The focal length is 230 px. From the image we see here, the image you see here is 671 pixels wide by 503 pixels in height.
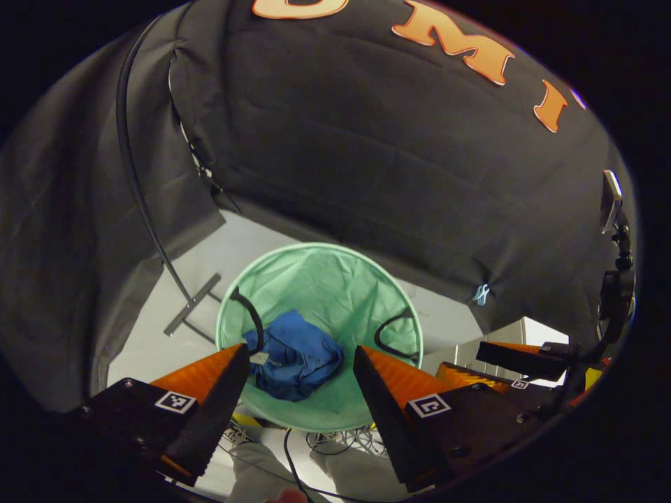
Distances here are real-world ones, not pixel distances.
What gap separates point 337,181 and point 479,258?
2.273ft

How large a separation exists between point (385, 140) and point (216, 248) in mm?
724

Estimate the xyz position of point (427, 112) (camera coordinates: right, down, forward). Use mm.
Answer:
(273, -439, 471)

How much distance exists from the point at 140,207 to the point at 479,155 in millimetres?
861

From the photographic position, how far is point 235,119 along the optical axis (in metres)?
0.565

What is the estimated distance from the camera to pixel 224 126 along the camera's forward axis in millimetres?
585

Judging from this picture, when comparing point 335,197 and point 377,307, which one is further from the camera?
point 335,197

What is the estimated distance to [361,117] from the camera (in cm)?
52.8

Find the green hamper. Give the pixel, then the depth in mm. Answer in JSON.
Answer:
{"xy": [322, 272], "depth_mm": 443}

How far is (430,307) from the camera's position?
3.005 ft

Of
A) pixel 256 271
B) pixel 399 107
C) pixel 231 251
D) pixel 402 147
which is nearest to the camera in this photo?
pixel 256 271

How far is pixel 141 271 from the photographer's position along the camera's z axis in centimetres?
57.0

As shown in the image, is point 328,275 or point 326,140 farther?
point 326,140

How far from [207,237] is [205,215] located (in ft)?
0.335

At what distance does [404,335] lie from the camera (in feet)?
1.188

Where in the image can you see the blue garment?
(294, 355)

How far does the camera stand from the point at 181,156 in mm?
584

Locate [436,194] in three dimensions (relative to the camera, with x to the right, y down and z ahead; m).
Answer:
(0.340, -0.213, 0.671)

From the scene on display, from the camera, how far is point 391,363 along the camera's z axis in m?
0.125
